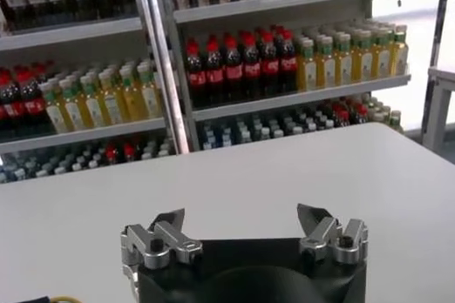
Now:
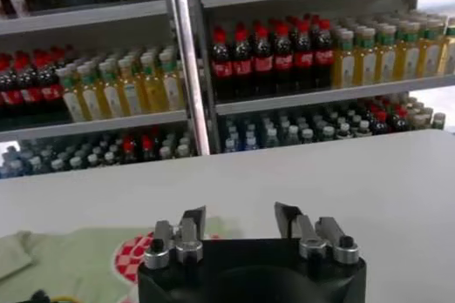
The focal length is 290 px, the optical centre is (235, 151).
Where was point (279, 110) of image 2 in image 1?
[252, 113]
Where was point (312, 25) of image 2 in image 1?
[277, 35]
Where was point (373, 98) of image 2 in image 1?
[338, 99]
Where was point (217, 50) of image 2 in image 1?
[191, 61]
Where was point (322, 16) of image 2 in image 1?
[286, 27]
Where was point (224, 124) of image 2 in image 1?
[202, 130]
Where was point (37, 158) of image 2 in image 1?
[22, 170]
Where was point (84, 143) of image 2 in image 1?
[68, 153]
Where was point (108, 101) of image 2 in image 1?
[90, 112]
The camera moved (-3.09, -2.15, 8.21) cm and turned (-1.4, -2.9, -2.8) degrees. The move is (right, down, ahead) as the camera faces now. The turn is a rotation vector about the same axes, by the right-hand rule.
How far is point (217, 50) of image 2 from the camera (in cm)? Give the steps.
In image 1: (191, 61)
Lens distortion: small
With the camera's turn undone = (191, 61) rotated by (1.4, 2.9, 2.8) degrees = (210, 52)
Shift in x = 210 - 217 = -7 px, too small to triangulate
Depth by eye: about 96.9 cm
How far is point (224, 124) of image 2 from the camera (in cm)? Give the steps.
In image 1: (202, 130)
Lens distortion: small
With the camera's turn undone = (202, 130) rotated by (1.4, 2.9, 2.8) degrees = (218, 122)
Shift in x = 218 - 224 = -6 px, too small to triangulate
Depth by eye: about 128.1 cm
